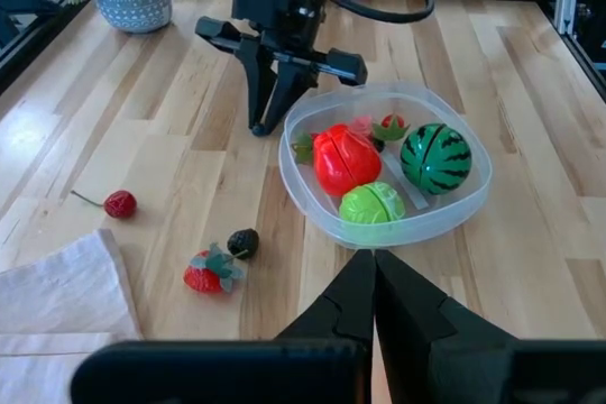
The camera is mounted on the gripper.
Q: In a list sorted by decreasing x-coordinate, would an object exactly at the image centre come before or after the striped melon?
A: After.
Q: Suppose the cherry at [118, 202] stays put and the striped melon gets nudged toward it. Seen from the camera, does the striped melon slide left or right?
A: Left.
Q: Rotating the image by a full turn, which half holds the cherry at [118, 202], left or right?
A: Left.
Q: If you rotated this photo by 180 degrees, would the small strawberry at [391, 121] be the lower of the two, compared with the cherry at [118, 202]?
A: Yes.
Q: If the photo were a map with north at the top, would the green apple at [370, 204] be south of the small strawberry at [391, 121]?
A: Yes.
